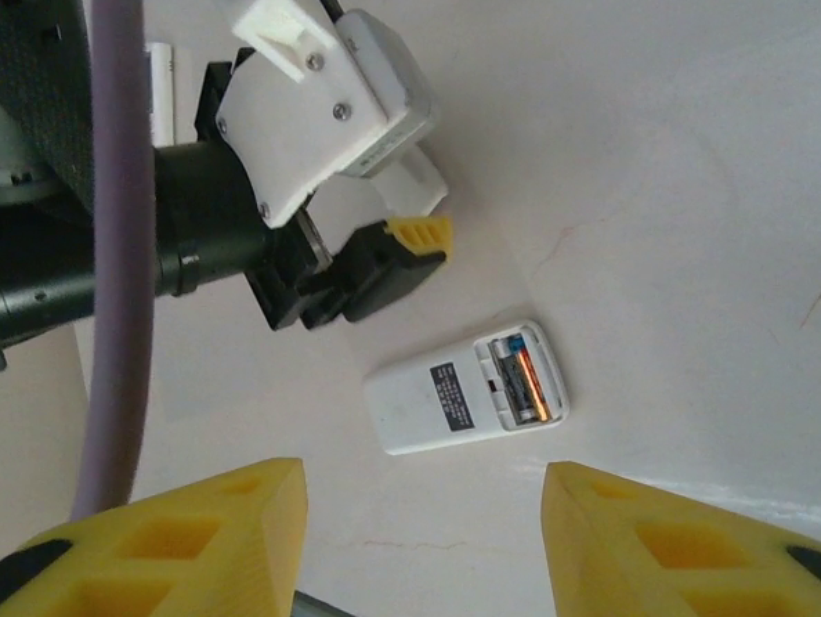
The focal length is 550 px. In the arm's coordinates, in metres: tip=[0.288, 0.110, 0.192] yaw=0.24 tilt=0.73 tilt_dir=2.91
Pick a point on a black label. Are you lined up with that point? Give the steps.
Black label: at (445, 381)
Spot straight below the gripper: (683, 317)
Offset right in the image ≈ -0.114 m
Offset up in the image ≈ -0.049 m
Image right, in the arm's axes = (cos(yaw), sin(yaw)) = (cos(0.24), sin(0.24)) = (0.971, 0.238)
Image up, in the arm's axes = (-sin(yaw), cos(yaw)) = (-0.238, 0.971)
Move = offset right × image right + offset up × image up = -0.114 × (0.971, 0.238) + (-0.049) × (-0.238, 0.971) = (-0.099, -0.075) m
Target = tip + move = (0.288, 0.110) + (-0.099, -0.075) = (0.189, 0.035) m
Distance to move = √((-0.099)² + (-0.075)²) = 0.124 m
Lined up (within 0.02 m)? 0.124 ≥ 0.02, so no
